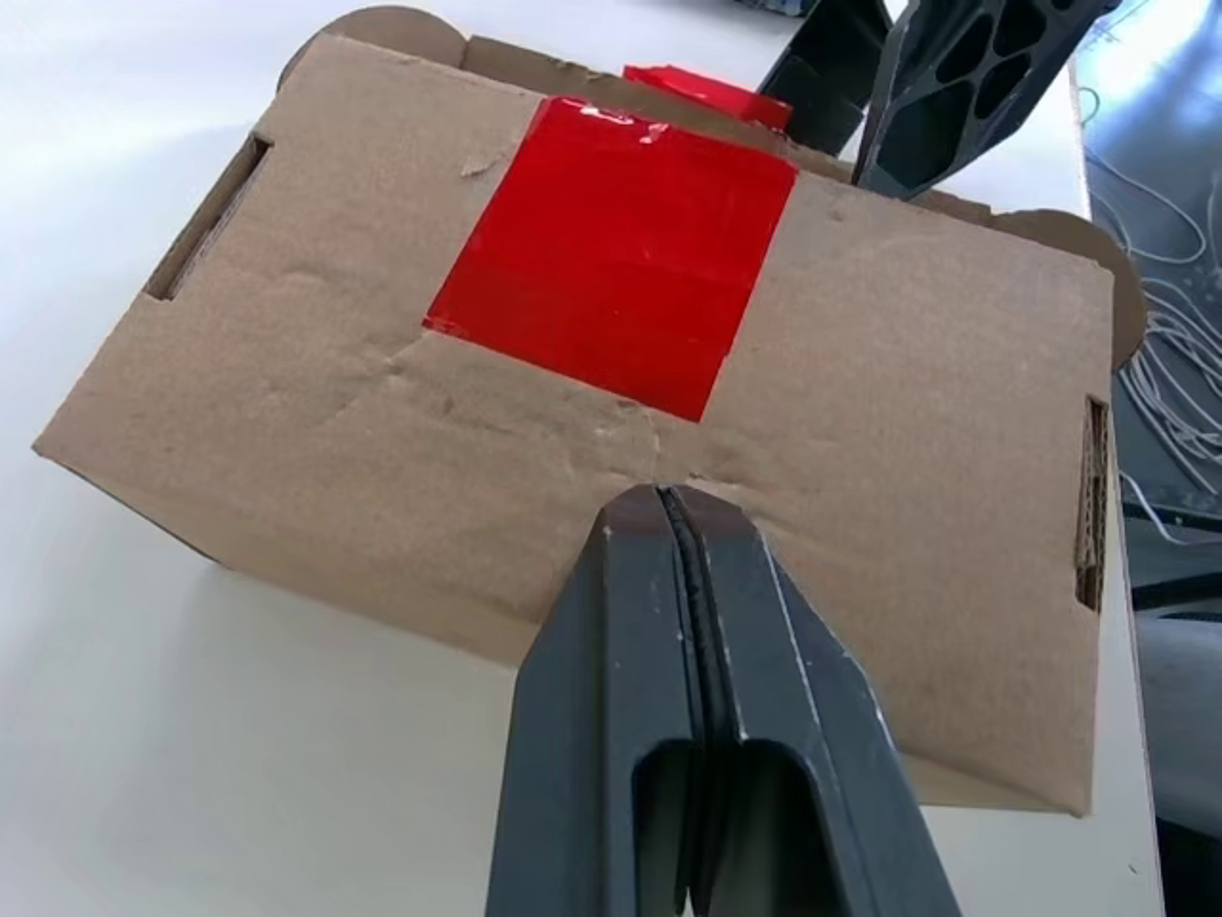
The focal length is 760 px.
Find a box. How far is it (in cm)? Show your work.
Pixel: (354, 392)
Edge pixels: (176, 239), (1100, 542)
Size in the image = sqrt((1100 - 176)^2 + (542 - 239)^2) = 972 px
Real size: about 14.5 cm
Distance from the camera = focal length * real size / size in the image = 760 * 14.5 / 972 = 11.3 cm
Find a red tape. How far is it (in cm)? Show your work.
Pixel: (608, 262)
Edge pixels: (489, 203), (749, 294)
Size in the image = sqrt((749 - 489)^2 + (294 - 203)^2) = 275 px
Real size: about 4.4 cm
Distance from the camera = focal length * real size / size in the image = 760 * 4.4 / 275 = 12.2 cm
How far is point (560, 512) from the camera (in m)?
0.103
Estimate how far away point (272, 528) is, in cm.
9.9
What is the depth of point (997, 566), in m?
0.105
